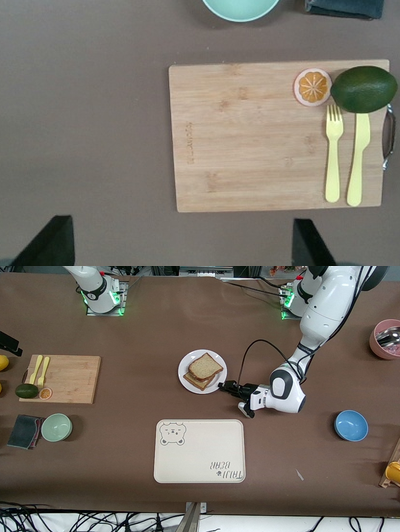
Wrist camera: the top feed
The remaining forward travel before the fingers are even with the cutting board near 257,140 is 40.5 cm.
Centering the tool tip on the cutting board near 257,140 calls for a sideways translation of 8.6 cm right.
